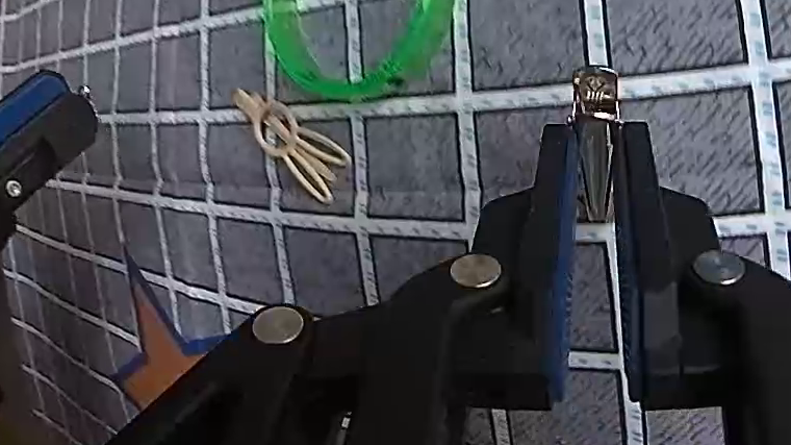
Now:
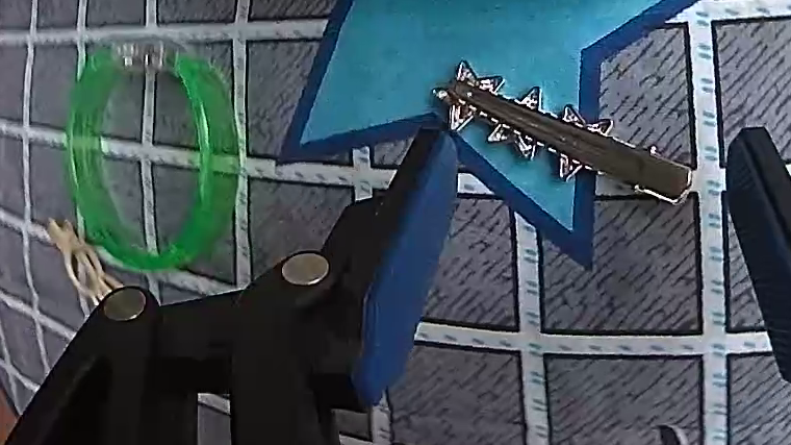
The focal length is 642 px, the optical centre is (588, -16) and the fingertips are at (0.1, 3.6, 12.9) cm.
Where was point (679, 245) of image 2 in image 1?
out of view
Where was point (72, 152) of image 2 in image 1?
[264, 16]
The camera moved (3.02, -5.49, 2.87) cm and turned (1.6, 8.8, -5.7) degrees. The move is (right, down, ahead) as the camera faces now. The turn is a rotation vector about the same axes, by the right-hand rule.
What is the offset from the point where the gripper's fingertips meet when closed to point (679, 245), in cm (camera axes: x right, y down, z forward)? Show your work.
Same point in image 1: out of view, so can't triangulate
Estimated depth ≈ 13.6 cm
Right of the camera ≈ 2.1 cm
Down from the camera ≈ 5.9 cm
Offset = (right, down, depth) - fingertips = (2.1, 5.9, 13.6) - (0.1, 3.6, 12.9) = (2.0, 2.3, 0.7) cm
Would closing now pinch that exact spot? no
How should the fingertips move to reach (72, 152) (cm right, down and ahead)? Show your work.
Same point in image 1: (264, 16)
Lens distortion: too large to triangulate
Estimated depth ≈ 15.8 cm
Right of the camera ≈ -17.4 cm
Down from the camera ≈ 5.6 cm
Offset = (right, down, depth) - fingertips = (-17.4, 5.6, 15.8) - (0.1, 3.6, 12.9) = (-17.5, 2.0, 2.9) cm
Would closing now pinch that exact spot? no
